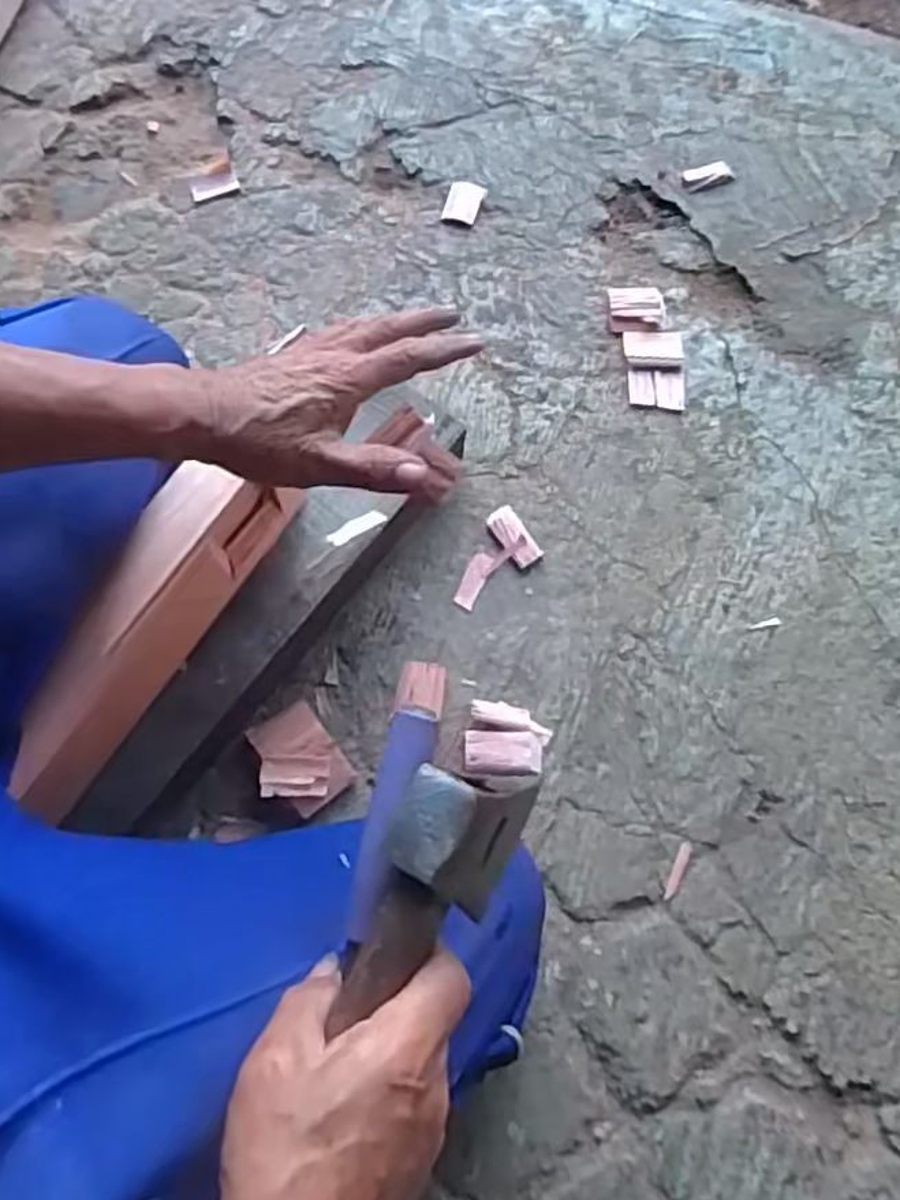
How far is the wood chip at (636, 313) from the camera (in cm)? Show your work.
Edges: (607, 310), (666, 310)
Physical span ≈ 5.6 cm
Span in pixels = 666 - 607 = 59 px
Focal length ≈ 840 px
Depth = focal length · physical span / span in pixels = 840 · 5.6 / 59 = 79.7 cm
